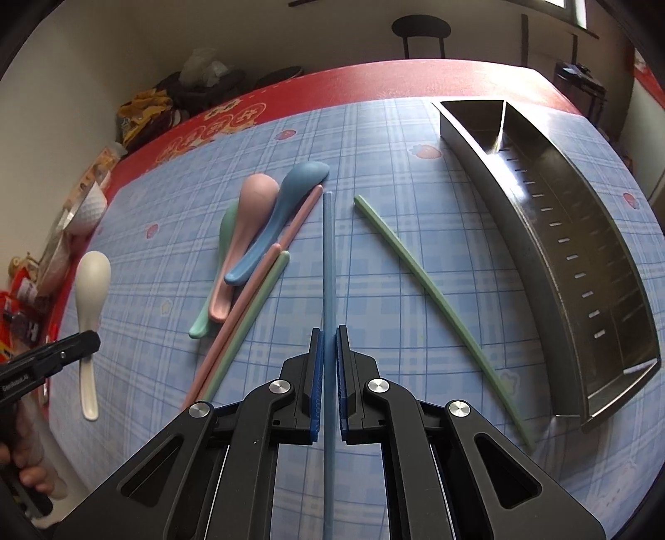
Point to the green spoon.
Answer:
(226,236)

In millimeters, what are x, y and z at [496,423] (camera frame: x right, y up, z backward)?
(96, -84, -105)

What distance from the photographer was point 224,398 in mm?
157

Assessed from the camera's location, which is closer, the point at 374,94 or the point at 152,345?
the point at 152,345

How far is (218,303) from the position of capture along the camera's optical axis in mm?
181

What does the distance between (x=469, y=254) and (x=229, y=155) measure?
320 millimetres

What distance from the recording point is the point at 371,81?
32.0 centimetres

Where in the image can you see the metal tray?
(490, 207)

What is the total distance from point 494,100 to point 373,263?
0.220 meters

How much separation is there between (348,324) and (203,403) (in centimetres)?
10.8

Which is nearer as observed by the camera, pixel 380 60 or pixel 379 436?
pixel 379 436

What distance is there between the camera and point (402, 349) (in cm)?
14.3

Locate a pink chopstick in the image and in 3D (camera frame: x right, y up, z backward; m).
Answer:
(266, 266), at (-0.045, 0.007, -0.184)

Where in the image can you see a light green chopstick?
(258,307)

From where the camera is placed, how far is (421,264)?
0.164 meters

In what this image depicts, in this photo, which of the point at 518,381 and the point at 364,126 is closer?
the point at 518,381

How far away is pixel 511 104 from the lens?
165 mm

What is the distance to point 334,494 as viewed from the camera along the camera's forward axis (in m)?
0.111

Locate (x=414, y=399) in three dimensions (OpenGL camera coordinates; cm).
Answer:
(2.6, -3.8, -6.9)

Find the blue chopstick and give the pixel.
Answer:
(328, 258)

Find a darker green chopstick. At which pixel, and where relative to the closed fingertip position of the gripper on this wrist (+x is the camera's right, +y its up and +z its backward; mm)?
(432,295), offset (63, 25, -19)

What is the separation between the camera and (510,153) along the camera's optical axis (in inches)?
7.29

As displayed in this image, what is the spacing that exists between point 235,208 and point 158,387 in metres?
0.177
